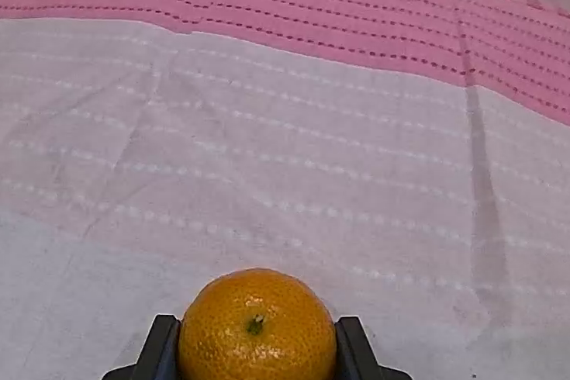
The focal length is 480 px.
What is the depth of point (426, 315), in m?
0.135
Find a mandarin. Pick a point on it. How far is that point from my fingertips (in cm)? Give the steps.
Where the fingertips would meet: pixel (259, 340), depth ≈ 12.9 cm
Mandarin: pixel (257, 351), depth ≈ 9.8 cm
Ahead = object depth - fingertip depth = 9.8 - 12.9 = -3.1 cm
Right of the fingertips ≈ -0.1 cm
Down from the fingertips ≈ -0.6 cm
Distance = √(ahead² + right² + down²) = √((-3.1)² + (-0.1)² + (-0.6)²) = 3.2 cm
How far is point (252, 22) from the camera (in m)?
0.240
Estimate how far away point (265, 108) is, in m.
0.193
